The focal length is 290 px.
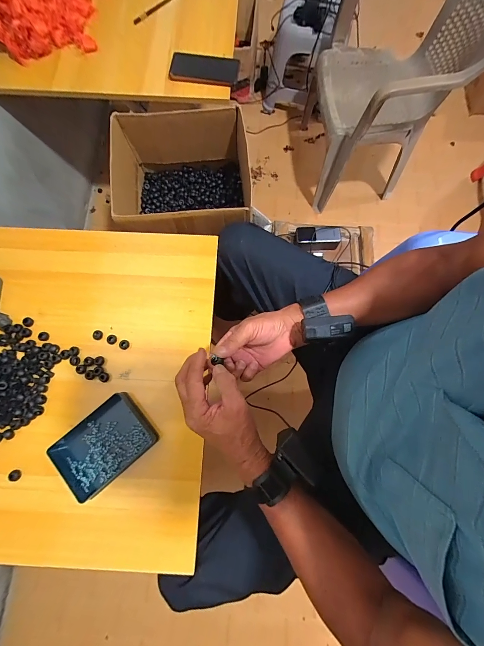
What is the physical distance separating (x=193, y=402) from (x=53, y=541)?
379 mm

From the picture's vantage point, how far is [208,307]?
1.856 feet

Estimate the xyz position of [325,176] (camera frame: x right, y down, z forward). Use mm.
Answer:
(306, -536, 1062)

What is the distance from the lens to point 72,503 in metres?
0.483

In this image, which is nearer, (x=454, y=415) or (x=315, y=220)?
(x=454, y=415)

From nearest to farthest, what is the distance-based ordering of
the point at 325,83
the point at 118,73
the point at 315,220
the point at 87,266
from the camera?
the point at 87,266 < the point at 118,73 < the point at 325,83 < the point at 315,220

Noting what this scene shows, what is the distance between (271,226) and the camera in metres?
0.867

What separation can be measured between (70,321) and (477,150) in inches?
68.99

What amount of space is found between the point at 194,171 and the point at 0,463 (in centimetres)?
79.0

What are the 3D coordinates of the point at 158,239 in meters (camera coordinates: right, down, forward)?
(-0.172, -0.171, 0.595)

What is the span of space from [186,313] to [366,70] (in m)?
1.083

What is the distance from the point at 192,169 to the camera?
816mm

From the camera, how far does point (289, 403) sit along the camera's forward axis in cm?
101.3

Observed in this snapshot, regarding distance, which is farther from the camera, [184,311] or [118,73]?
[118,73]

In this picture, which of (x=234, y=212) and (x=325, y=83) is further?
(x=325, y=83)

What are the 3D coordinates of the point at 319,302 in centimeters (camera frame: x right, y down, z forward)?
(11.2, -3.0, 42.1)

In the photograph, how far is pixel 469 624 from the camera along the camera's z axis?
18.0 cm

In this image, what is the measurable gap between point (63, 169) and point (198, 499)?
1098 millimetres

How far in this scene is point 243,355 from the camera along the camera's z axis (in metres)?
0.437

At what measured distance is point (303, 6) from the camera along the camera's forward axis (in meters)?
0.951

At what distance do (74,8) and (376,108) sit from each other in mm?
795

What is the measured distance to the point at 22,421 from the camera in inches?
20.03

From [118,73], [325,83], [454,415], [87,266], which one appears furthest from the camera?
[325,83]
